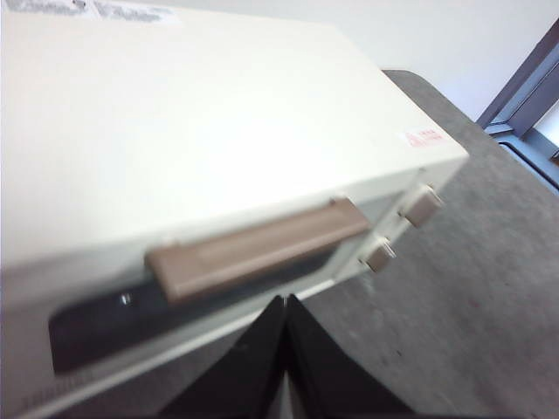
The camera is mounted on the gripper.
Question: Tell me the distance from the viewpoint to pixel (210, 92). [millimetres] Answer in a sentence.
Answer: The camera sees pixel (210, 92) at a depth of 265mm.

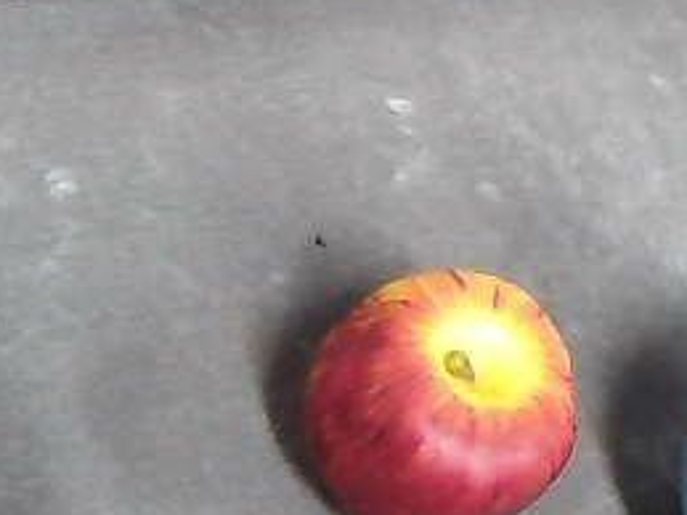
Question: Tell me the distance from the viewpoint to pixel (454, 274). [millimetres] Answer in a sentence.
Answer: The camera sees pixel (454, 274) at a depth of 325mm.

